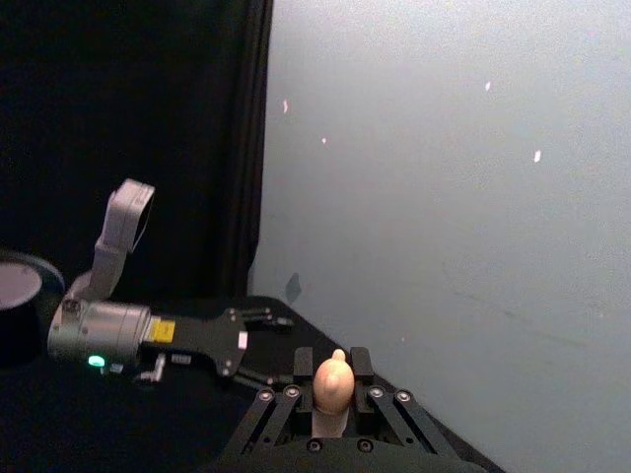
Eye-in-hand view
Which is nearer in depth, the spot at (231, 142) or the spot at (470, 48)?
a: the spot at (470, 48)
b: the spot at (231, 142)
a
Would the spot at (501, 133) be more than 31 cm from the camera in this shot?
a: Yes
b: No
a
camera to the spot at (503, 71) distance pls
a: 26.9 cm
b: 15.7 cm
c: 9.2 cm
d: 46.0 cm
d
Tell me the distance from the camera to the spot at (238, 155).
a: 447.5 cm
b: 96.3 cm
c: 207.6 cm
b
